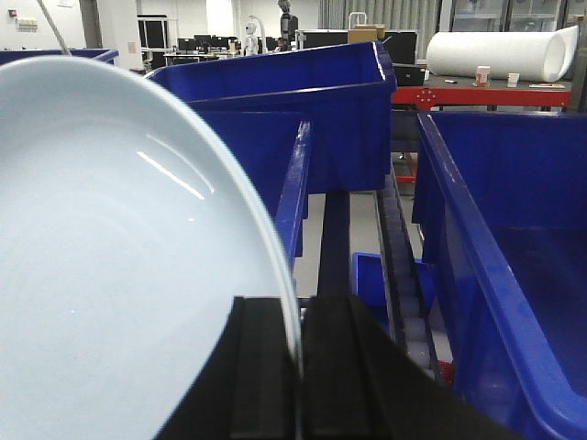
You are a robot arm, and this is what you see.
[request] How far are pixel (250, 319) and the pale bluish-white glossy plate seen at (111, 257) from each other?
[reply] 7.3 centimeters
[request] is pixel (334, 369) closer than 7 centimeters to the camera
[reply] no
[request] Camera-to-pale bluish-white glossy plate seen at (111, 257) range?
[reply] 15.3 centimeters
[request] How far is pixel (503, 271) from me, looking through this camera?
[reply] 30.5 centimeters
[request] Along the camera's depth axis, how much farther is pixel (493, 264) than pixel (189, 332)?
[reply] 16.7 centimeters
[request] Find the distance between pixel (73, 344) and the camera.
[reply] 15.4 centimeters
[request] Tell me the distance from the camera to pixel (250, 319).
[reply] 10.1 centimeters
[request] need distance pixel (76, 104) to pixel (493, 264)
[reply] 27.5 centimeters
